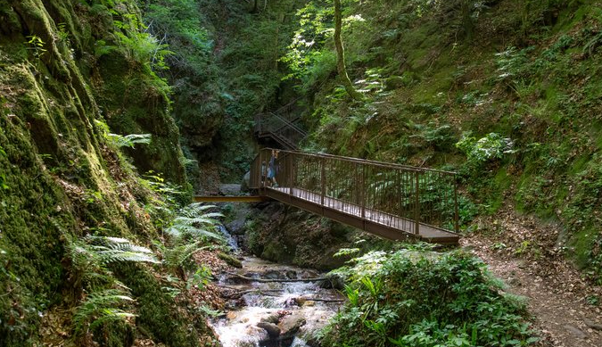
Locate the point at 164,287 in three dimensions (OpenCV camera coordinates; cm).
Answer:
(-158, 132, 469)

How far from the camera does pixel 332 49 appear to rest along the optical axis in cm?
1871

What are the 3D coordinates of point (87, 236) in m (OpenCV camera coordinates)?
(-1.96, 0.58, 3.75)

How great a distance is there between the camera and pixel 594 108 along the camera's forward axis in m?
7.35

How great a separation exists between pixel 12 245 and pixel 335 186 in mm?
7684

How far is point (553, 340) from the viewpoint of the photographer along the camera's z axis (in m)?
4.68

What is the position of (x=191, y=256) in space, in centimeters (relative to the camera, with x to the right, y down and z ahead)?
(-202, 153, 744)

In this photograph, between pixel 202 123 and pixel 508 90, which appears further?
pixel 202 123

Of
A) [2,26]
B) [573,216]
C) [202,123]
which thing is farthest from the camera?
[202,123]

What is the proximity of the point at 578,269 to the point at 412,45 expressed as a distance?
35.5 ft

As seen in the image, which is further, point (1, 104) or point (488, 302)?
point (488, 302)

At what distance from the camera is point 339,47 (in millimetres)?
13368

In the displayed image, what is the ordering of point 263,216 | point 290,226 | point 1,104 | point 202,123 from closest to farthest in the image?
1. point 1,104
2. point 290,226
3. point 263,216
4. point 202,123

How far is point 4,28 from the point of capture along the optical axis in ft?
15.3

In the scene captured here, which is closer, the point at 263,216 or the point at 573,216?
the point at 573,216

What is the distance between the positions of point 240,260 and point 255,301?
483 centimetres

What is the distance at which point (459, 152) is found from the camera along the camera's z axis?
991cm

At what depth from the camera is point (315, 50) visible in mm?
19886

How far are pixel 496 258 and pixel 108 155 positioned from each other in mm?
6587

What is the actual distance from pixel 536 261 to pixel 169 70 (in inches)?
780

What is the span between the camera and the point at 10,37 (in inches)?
185

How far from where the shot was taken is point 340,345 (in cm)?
592

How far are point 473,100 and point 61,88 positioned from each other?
9.58m
